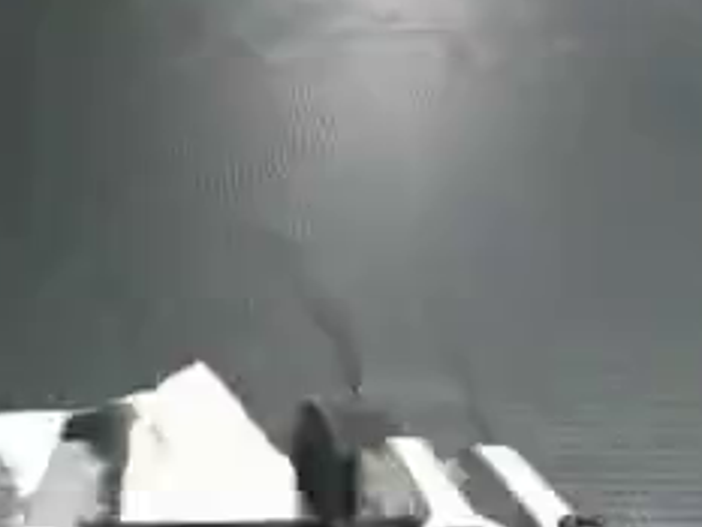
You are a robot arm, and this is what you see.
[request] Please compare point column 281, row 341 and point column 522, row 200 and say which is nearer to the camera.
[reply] Point column 281, row 341
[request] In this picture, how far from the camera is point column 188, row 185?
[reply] Approx. 0.311m
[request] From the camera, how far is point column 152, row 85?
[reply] Approx. 0.358m
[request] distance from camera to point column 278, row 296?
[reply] Approx. 0.274m
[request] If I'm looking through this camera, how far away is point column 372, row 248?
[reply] Approx. 0.294m
